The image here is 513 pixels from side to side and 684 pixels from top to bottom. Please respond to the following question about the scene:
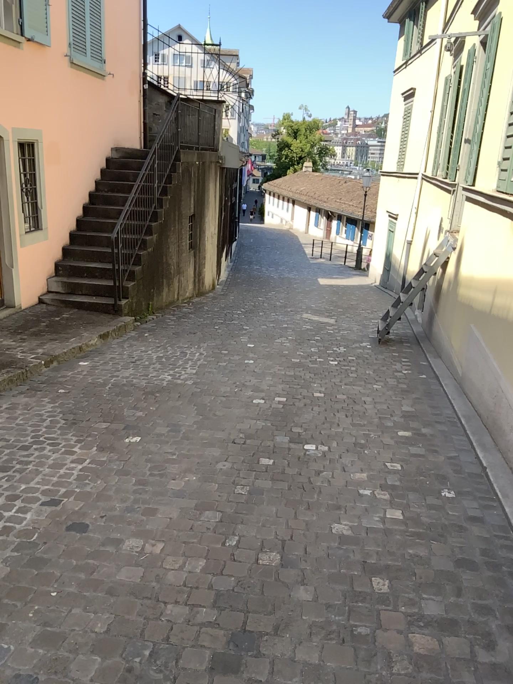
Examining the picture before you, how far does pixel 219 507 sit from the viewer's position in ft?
9.39

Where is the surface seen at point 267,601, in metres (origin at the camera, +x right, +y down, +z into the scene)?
(0.04, 0.99, 2.16)

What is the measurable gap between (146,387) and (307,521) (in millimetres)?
2451

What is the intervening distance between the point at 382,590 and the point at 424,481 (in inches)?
44.7

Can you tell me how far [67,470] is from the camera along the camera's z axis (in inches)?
127

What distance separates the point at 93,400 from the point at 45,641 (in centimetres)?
265

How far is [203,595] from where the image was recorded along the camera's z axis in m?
2.18

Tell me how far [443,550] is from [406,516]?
0.32 m

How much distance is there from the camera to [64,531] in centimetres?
259

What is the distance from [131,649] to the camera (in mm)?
1894

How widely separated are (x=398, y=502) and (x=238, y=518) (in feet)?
2.83

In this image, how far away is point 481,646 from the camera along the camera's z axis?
6.42ft

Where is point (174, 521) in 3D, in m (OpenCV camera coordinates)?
(-0.40, 0.86, 2.72)

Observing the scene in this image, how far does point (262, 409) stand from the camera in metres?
4.42

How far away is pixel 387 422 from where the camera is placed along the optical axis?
4219mm

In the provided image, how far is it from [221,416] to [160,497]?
4.28ft

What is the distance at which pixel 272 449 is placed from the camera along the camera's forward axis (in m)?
3.64

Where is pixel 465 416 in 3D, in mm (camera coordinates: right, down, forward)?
(1590, 589, 4371)
